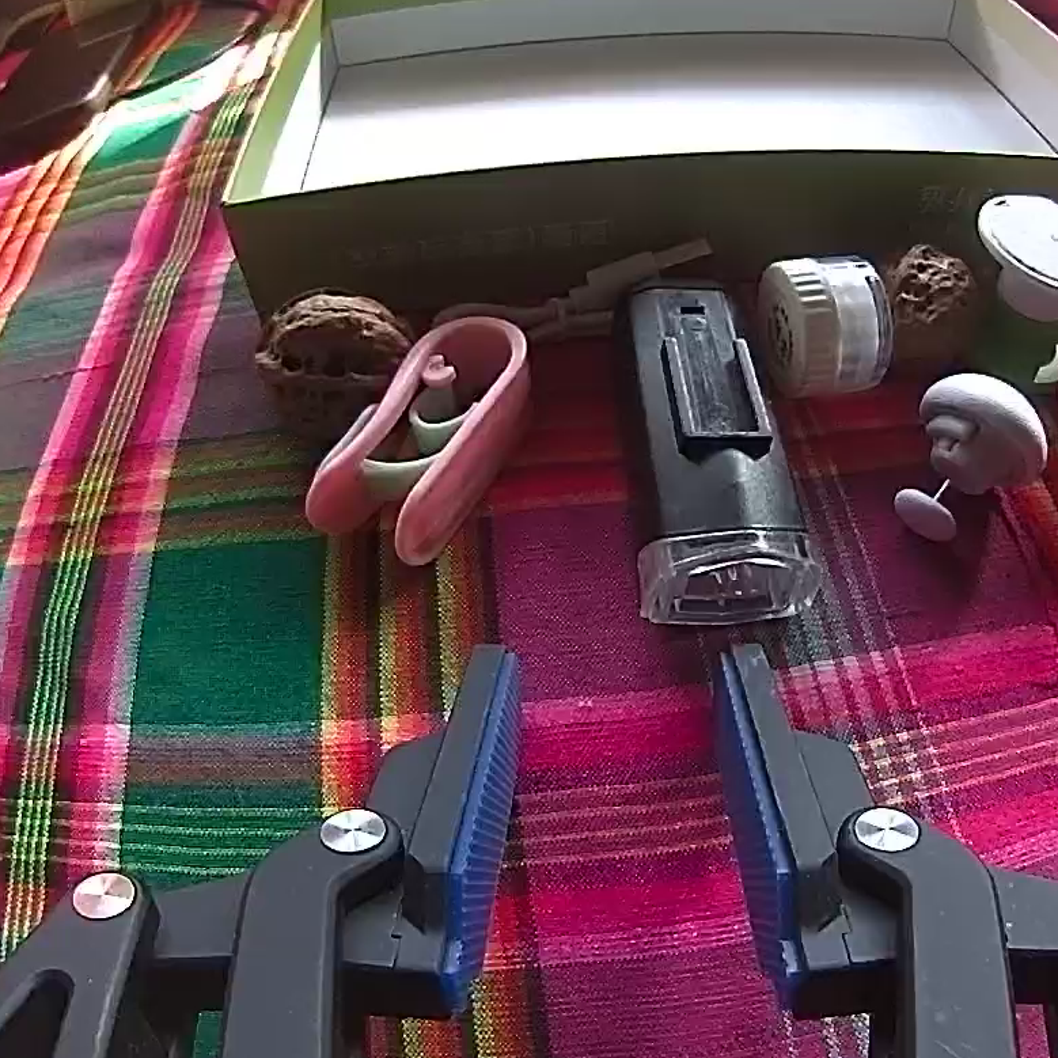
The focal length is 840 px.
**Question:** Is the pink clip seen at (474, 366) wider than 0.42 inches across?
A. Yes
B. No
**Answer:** A

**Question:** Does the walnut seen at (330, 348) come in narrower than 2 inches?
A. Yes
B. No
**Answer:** A

